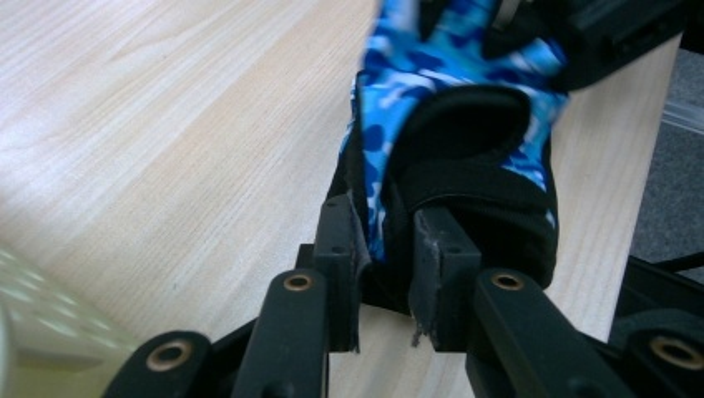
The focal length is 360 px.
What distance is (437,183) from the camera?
0.288 feet

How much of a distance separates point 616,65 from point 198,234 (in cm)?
16.7

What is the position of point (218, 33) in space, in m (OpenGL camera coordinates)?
(-0.076, 0.094, -0.203)

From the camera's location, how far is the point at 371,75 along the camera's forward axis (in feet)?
0.340

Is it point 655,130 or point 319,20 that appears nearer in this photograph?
point 655,130

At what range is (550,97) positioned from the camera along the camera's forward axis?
13.3 cm

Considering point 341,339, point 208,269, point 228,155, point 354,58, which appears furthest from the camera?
point 354,58

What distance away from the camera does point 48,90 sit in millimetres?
183

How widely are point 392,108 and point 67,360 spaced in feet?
0.284

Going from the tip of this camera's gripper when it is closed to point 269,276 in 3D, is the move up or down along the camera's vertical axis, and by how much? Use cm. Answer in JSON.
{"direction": "down", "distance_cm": 2.2}

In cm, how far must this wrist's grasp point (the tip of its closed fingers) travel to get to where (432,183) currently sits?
3.0

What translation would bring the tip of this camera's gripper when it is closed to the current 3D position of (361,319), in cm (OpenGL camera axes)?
(-0.6, -3.5, -1.5)

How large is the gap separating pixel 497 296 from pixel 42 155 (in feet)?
0.651

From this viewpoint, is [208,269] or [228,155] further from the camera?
[228,155]

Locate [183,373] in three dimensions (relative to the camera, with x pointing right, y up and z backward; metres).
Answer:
(-0.024, -0.025, -0.051)

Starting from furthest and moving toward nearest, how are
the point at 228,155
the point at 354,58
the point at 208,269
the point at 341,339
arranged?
the point at 354,58
the point at 228,155
the point at 208,269
the point at 341,339

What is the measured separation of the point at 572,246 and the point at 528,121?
0.062 metres

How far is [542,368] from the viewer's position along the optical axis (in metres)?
0.047

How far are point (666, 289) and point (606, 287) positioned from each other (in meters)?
0.232

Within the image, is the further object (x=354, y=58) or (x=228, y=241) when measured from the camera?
(x=354, y=58)

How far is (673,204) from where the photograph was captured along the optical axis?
92.8 centimetres

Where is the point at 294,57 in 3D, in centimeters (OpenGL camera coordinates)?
(-3.1, 7.7, -19.4)

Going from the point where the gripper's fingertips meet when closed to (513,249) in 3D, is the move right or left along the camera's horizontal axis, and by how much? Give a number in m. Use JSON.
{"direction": "right", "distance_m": 0.030}

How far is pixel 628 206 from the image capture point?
149 mm

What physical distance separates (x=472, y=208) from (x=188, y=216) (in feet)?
0.376

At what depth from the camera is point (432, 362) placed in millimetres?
121

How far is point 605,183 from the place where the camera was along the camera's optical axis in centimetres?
15.4
